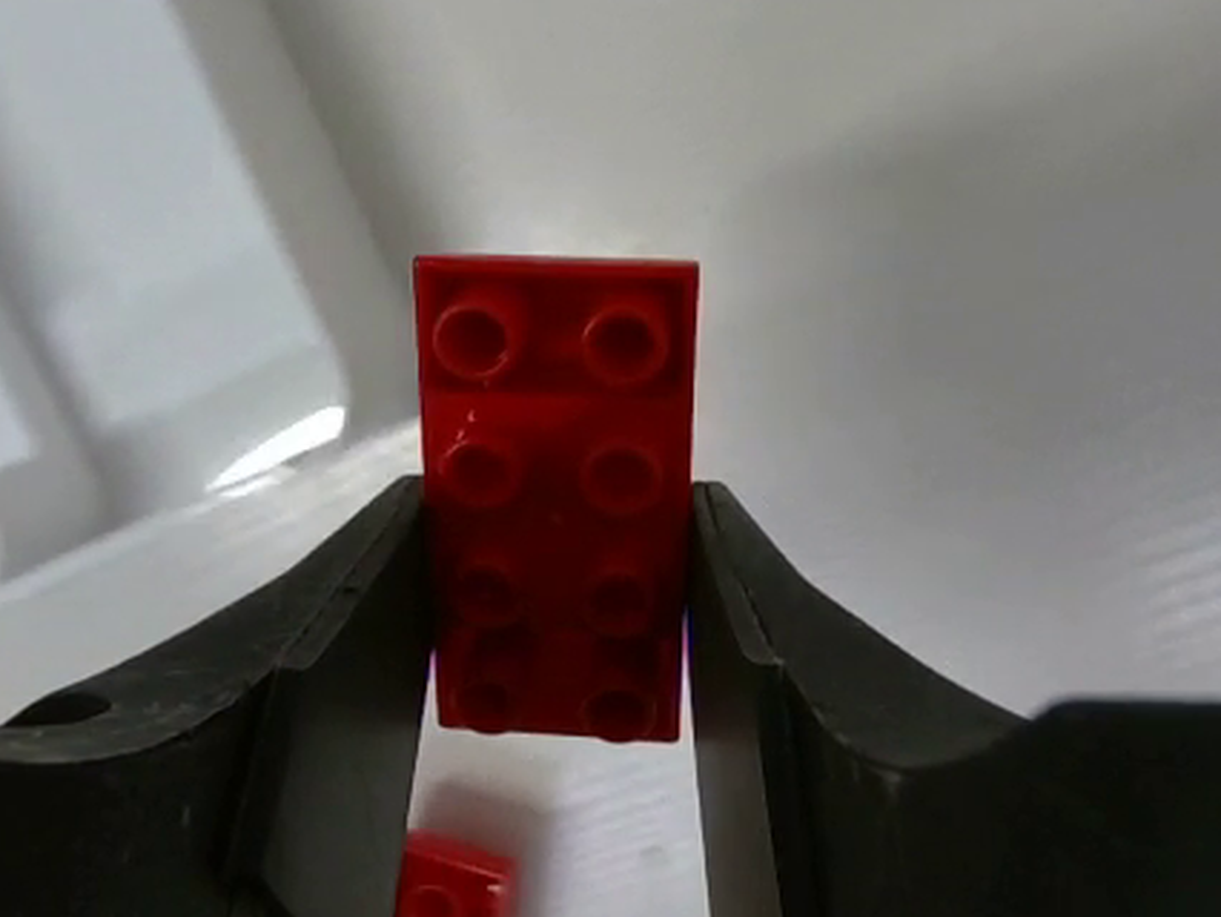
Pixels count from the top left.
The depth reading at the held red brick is 13.2cm.
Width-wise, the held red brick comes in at 3.2cm.
